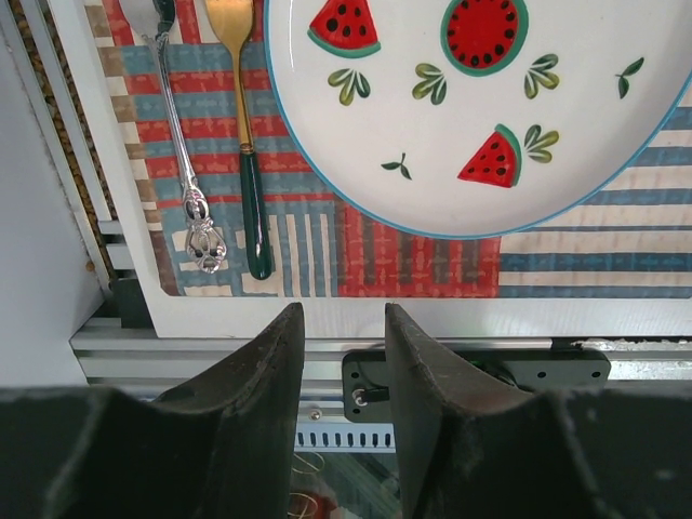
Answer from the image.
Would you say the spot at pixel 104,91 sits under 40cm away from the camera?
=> Yep.
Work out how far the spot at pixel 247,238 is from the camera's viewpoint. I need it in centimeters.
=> About 26.5cm.
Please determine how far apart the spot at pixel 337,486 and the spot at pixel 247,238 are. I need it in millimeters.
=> ~706mm
